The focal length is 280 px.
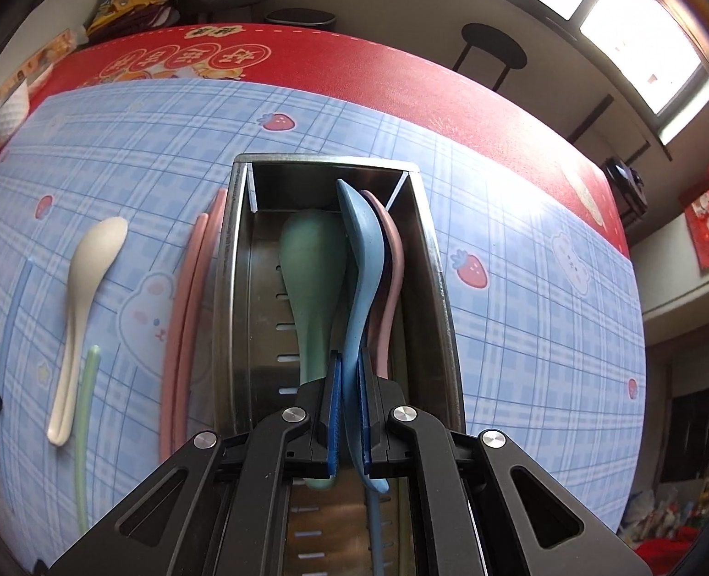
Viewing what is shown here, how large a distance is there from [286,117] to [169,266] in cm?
14.7

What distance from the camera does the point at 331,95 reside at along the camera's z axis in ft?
0.71

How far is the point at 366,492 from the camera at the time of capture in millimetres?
115

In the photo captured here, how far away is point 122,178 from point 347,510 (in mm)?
260

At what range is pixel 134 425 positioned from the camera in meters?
0.10

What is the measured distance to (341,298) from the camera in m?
0.14

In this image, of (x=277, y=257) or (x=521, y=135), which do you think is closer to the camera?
(x=277, y=257)

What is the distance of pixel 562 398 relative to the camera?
16.0cm

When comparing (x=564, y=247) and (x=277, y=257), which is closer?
(x=277, y=257)

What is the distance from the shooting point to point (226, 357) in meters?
0.09

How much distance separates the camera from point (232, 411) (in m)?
0.09

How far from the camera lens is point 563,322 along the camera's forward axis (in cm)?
18.4

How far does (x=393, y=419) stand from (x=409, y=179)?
0.12 metres

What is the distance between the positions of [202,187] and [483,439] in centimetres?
19.4

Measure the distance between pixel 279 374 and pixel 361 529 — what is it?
0.10 meters

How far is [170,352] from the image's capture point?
117 millimetres

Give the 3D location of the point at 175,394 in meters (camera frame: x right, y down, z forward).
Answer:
(-0.087, 0.052, 0.111)

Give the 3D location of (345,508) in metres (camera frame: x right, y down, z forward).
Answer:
(-0.004, 0.111, 0.111)

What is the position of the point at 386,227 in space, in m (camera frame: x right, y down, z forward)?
(0.015, -0.029, 0.133)

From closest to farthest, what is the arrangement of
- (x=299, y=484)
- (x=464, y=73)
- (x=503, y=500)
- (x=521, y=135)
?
1. (x=503, y=500)
2. (x=299, y=484)
3. (x=521, y=135)
4. (x=464, y=73)

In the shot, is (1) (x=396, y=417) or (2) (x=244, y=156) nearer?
(1) (x=396, y=417)

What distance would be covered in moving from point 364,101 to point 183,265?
209mm

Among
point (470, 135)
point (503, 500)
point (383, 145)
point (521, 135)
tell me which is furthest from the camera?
point (521, 135)
